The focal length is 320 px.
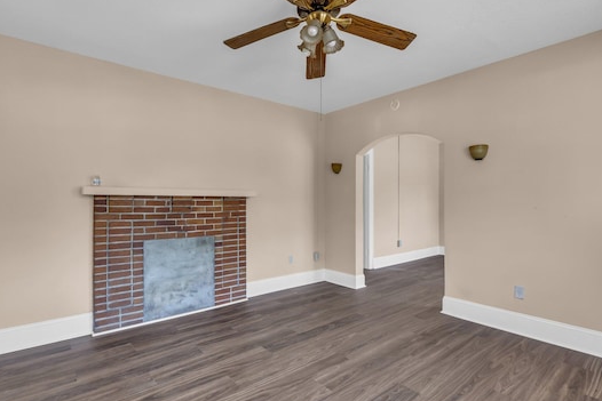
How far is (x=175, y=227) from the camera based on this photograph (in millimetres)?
3387

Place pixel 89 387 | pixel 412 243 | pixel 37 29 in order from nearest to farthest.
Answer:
1. pixel 89 387
2. pixel 37 29
3. pixel 412 243

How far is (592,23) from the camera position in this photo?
2522 mm

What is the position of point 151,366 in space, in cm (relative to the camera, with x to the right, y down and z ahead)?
(-113, 125, 236)

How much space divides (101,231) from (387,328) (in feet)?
9.46

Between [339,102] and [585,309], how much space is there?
333 cm

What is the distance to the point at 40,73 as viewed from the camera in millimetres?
2692

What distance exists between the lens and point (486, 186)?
3.23 metres

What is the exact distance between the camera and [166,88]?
3395mm

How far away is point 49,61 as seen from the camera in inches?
107

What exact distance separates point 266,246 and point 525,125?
3.11 metres

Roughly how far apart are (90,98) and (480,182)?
388 cm

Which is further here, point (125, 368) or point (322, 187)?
point (322, 187)

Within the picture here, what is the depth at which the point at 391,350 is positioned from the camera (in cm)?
267

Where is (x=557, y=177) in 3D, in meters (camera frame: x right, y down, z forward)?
(2.20, -0.20, 2.81)

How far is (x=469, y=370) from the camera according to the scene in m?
2.37

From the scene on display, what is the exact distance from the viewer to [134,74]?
3190 mm

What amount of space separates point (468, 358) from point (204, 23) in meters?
3.32

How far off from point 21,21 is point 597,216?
4746 millimetres

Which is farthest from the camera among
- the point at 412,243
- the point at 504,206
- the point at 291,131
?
the point at 412,243

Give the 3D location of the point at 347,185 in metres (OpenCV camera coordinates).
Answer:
(0.66, -0.22, 4.63)
